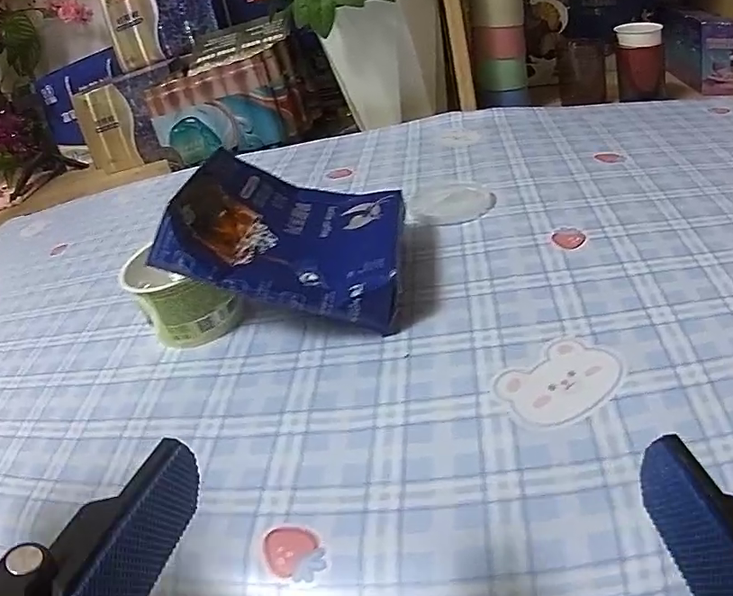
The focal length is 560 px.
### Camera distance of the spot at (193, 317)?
0.348 m

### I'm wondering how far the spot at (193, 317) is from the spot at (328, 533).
0.180 m

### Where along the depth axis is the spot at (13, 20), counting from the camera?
0.889 m

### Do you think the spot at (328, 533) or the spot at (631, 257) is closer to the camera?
The spot at (328, 533)

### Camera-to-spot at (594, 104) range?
0.616 m

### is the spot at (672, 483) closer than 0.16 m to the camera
Yes

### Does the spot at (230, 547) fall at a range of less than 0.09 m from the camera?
No

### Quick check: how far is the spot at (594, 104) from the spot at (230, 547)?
0.626 m

